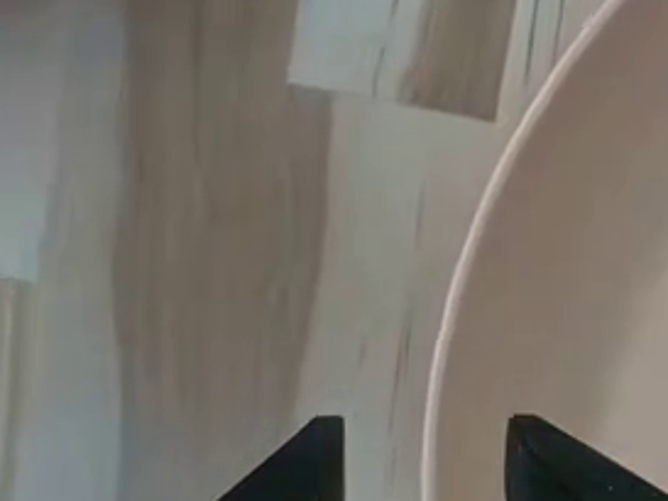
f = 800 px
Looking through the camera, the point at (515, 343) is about 7 inches away.
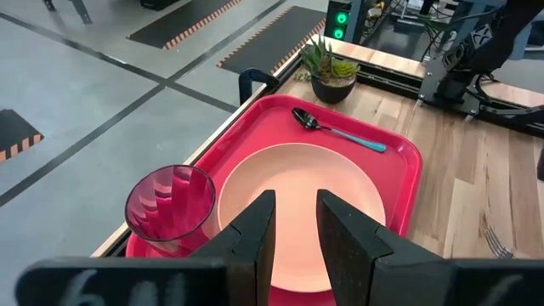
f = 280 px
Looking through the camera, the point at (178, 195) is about 13 inches away.
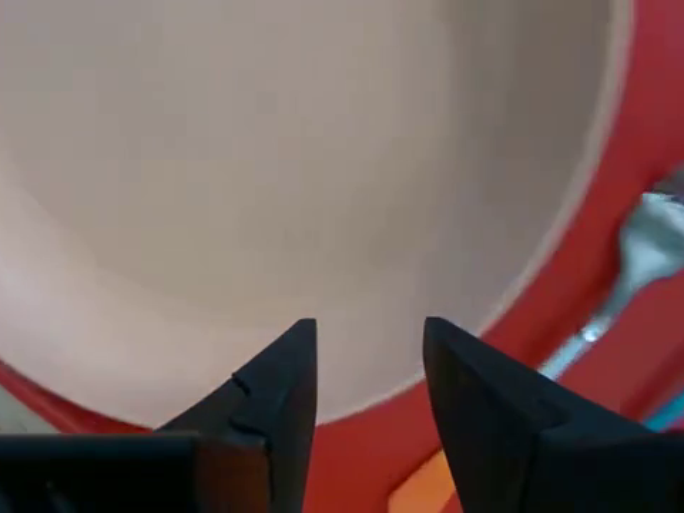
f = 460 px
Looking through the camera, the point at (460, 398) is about 3 inches away.
